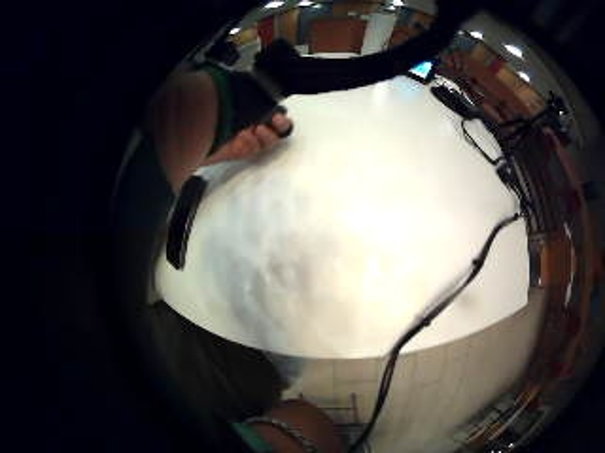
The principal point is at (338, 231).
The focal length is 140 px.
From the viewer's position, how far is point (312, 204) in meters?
0.178

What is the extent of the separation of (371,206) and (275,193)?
0.132 m

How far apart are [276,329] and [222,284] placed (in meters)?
0.101

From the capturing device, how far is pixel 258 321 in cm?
14.3

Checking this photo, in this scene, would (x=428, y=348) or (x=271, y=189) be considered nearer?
(x=428, y=348)

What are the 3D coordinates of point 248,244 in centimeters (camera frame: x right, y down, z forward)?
(-11.9, 1.7, 17.0)

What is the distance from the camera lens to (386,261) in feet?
0.502

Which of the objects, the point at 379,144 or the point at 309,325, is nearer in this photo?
the point at 309,325

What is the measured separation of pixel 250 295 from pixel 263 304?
0.072ft

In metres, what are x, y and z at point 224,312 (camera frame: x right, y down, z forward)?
(-0.159, 0.113, 0.145)

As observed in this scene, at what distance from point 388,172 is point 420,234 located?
95 mm

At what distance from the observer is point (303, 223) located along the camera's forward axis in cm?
17.2

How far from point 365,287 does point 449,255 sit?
0.366 ft

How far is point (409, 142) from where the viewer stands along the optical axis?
0.199 metres

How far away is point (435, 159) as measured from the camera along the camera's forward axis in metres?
0.189

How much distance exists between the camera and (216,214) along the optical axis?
0.617 ft

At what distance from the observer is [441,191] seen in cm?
17.3

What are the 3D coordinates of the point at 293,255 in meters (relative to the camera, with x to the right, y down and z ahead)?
(-0.052, 0.028, 0.162)

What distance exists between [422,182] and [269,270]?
0.236 metres

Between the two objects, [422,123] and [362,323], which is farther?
[422,123]

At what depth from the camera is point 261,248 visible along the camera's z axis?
16.7 cm
